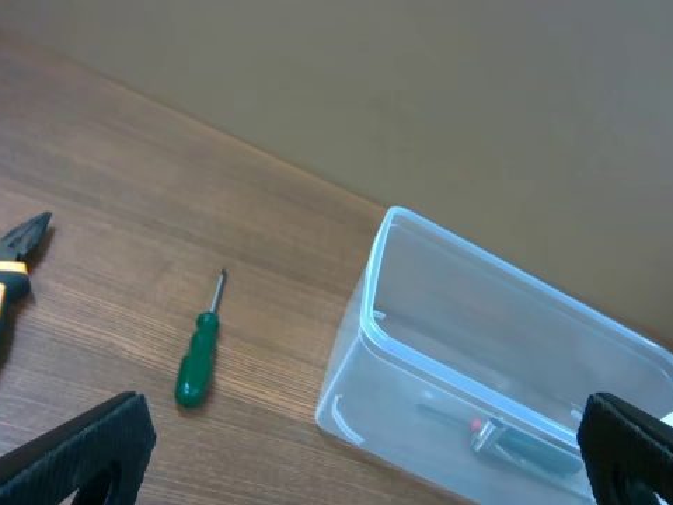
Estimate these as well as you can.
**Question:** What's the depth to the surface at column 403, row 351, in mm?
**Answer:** 246

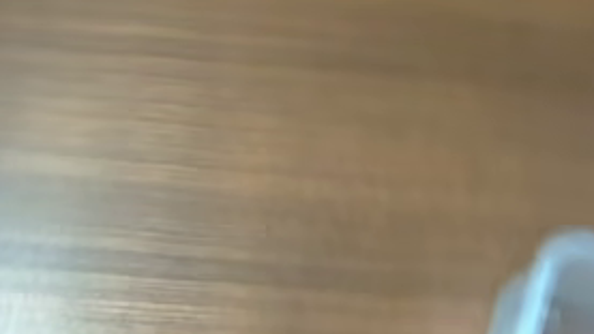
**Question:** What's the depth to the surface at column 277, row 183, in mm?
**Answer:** 430

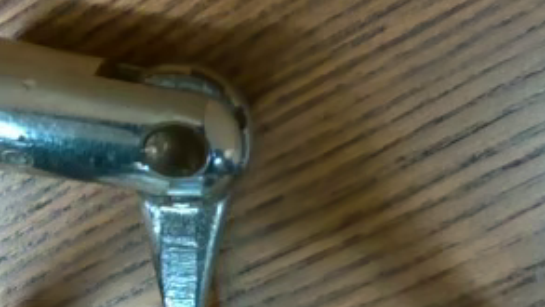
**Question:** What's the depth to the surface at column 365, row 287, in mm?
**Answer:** 94

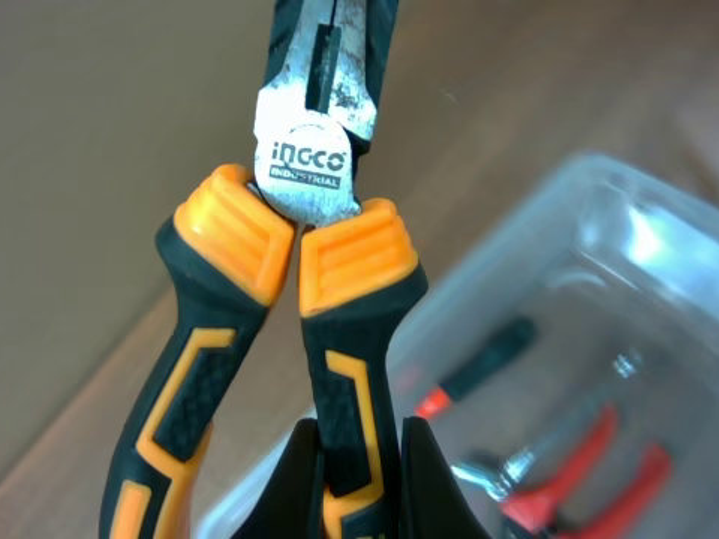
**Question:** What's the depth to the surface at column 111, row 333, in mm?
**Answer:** 437

